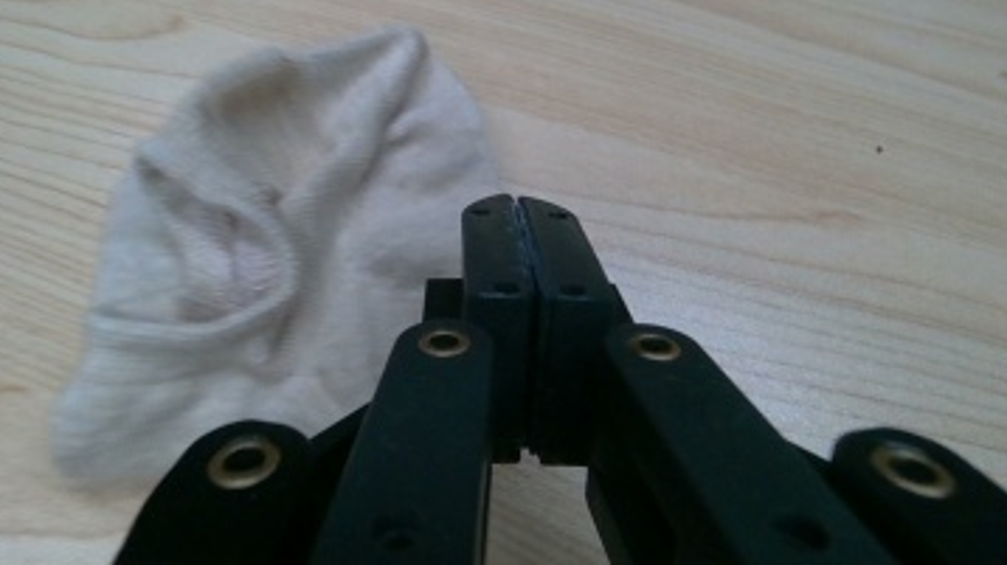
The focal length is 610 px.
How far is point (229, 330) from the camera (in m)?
0.105
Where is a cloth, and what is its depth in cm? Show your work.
Location: (291, 195)
Endpoints: (109, 478), (420, 37)
Span in pixels = √((420 - 109)² + (478 - 37)²) = 540 px
Real span ≈ 10.5 cm
Depth = focal length × real span / span in pixels = 610 × 10.5 / 540 = 11.9 cm
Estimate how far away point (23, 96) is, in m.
0.148
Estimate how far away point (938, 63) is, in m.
0.170
